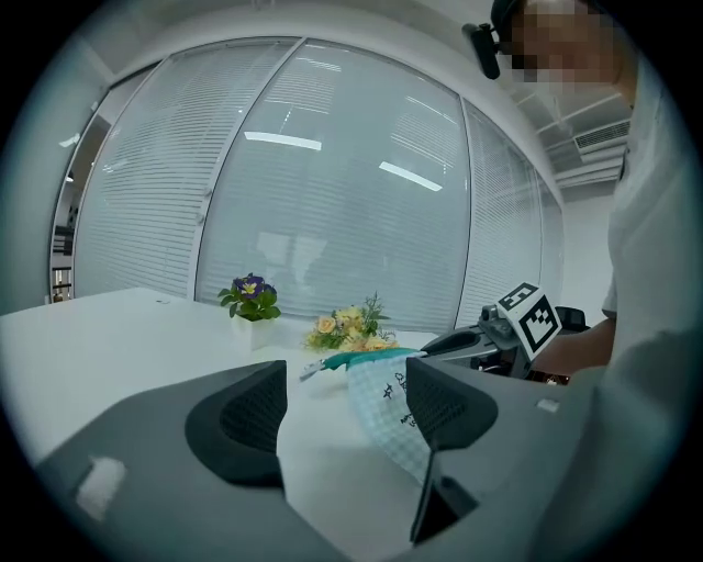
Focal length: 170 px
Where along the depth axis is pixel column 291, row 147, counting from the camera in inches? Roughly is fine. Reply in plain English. Estimated at 19 inches.
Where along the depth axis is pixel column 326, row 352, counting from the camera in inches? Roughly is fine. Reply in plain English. Estimated at 14 inches.
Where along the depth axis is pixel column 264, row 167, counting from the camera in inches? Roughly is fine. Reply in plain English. Estimated at 19 inches.
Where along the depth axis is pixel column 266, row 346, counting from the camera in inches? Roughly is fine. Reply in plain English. Estimated at 13 inches.
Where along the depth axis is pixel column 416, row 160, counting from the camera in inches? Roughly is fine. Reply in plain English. Estimated at 24 inches.
